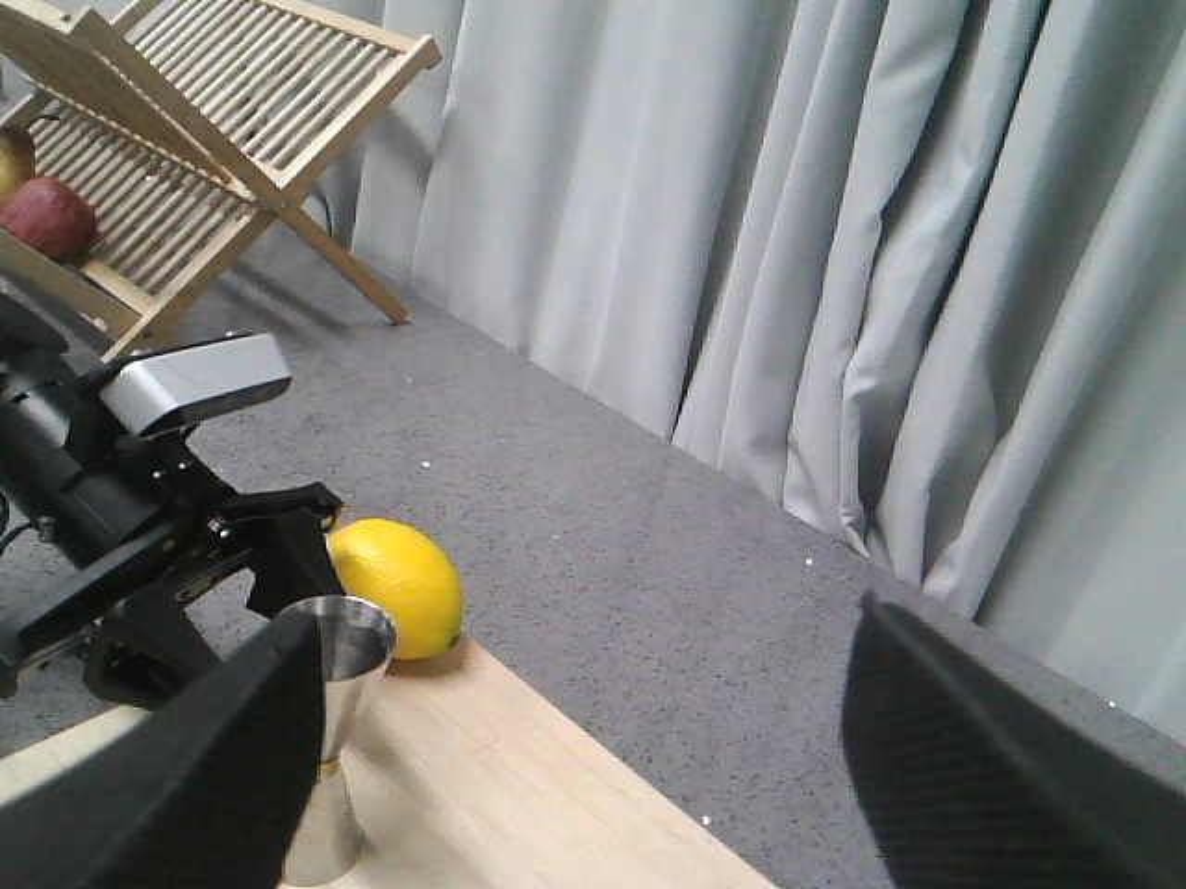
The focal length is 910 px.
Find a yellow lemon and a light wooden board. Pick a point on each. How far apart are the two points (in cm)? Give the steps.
Yellow lemon: pixel (393, 565), depth ≈ 46.1 cm
Light wooden board: pixel (479, 788), depth ≈ 42.6 cm
Offset in the image plane ≈ 10.9 cm
Depth offset = 46.1 − 42.6 = 3.5 cm
Straight-line distance = √(offset in the image plane² + depth offset²) = √(10.9² + 3.5²) = 11.4 cm
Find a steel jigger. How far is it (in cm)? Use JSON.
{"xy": [356, 628], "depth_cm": 34.5}
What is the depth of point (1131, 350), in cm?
56.5
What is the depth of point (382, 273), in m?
1.04
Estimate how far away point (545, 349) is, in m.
0.91
